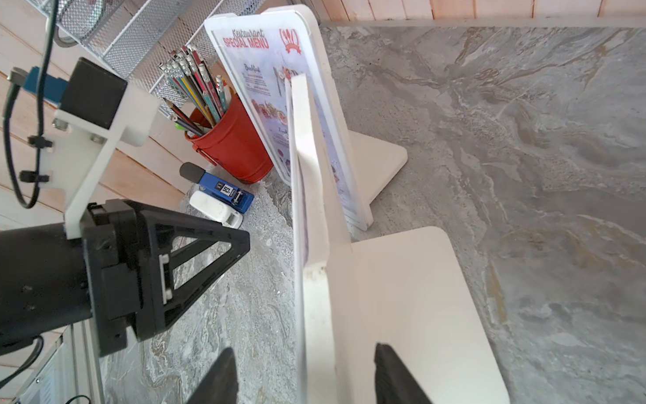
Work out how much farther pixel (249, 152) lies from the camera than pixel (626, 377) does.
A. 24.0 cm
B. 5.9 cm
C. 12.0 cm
A. 24.0 cm

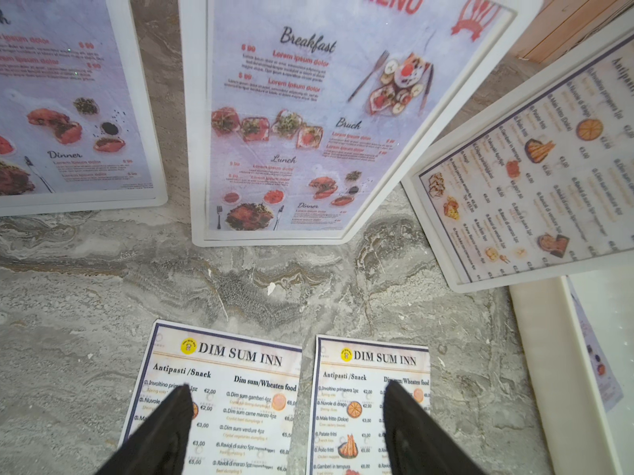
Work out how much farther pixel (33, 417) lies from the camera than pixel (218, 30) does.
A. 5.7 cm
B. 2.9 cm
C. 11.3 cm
A. 5.7 cm

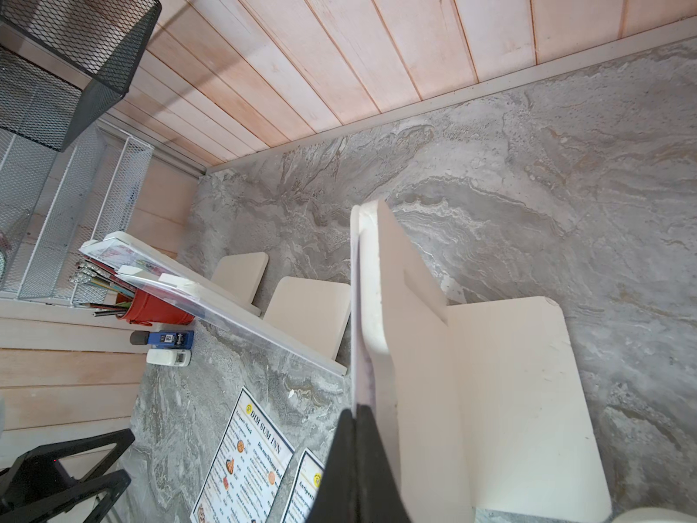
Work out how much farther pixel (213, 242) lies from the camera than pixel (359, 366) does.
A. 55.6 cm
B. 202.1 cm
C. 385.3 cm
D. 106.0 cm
A. 55.6 cm

